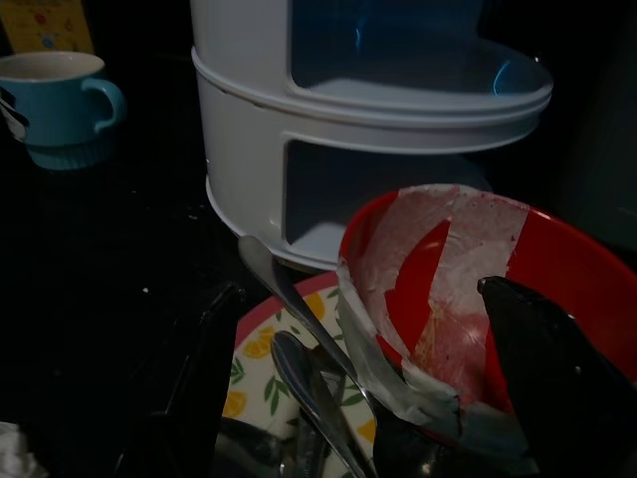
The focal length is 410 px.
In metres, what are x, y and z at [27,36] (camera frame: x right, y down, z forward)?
(-0.281, -0.187, 0.380)

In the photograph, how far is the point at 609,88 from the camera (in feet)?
0.88

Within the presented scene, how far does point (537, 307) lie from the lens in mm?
85

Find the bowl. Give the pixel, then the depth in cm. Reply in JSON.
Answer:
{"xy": [448, 289], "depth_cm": 22.3}

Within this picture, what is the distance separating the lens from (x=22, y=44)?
1.250 ft

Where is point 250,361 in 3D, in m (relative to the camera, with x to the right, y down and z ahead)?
(-0.034, 0.059, 0.188)

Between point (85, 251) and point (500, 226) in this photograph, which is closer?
point (500, 226)

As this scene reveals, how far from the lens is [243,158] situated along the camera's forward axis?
0.735 ft

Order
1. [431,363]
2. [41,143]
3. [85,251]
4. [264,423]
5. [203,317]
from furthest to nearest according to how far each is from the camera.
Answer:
[41,143] → [85,251] → [431,363] → [264,423] → [203,317]

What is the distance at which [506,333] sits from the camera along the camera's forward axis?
0.306 feet

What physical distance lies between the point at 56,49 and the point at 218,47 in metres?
0.30

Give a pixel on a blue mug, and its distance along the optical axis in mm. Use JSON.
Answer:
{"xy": [60, 105], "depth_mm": 304}

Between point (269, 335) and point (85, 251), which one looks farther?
point (85, 251)

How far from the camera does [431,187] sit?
19.6 centimetres

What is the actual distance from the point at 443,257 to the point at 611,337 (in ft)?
0.27

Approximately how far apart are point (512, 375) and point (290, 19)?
0.16m

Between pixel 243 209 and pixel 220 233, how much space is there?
48mm

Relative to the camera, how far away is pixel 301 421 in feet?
0.56

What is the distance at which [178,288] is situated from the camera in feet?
0.80
